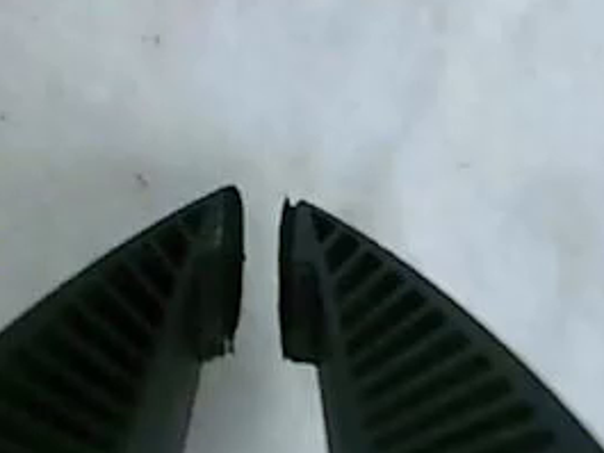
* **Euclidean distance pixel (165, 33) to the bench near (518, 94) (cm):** 6.3
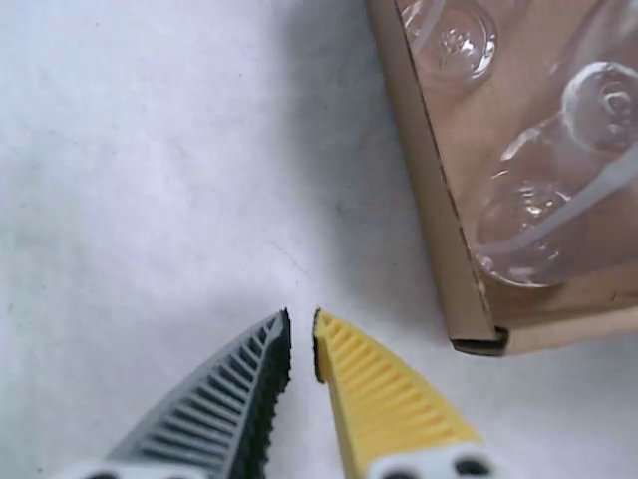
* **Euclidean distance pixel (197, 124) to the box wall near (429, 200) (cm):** 9.5
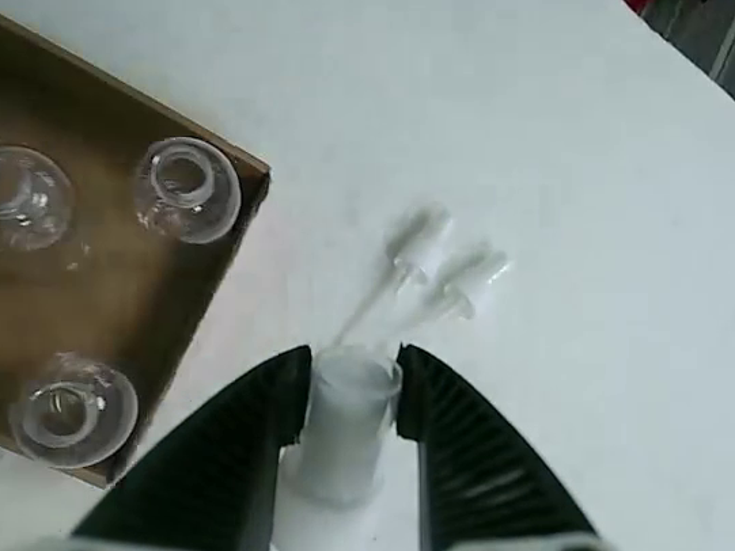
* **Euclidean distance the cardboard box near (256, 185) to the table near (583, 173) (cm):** 21.7
